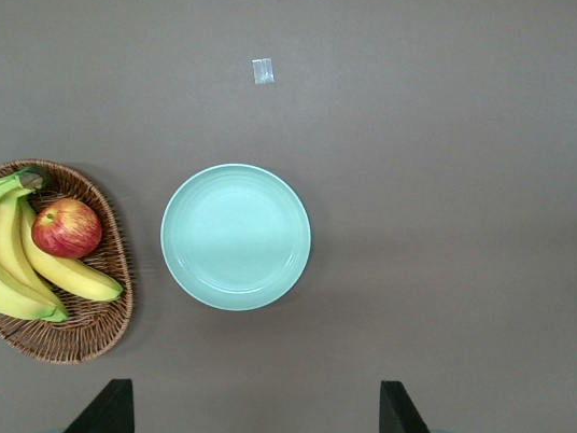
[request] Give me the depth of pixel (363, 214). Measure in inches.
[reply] 22.5 inches from the camera.
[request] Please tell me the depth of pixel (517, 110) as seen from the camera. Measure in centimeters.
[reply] 55.5 centimeters, roughly.
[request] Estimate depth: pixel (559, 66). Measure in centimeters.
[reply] 54.7 centimeters, roughly.
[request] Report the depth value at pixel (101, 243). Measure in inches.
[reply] Maybe 21.9 inches.
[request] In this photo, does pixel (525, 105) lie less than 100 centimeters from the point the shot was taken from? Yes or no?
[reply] Yes
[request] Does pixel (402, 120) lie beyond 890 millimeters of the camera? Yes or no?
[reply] No
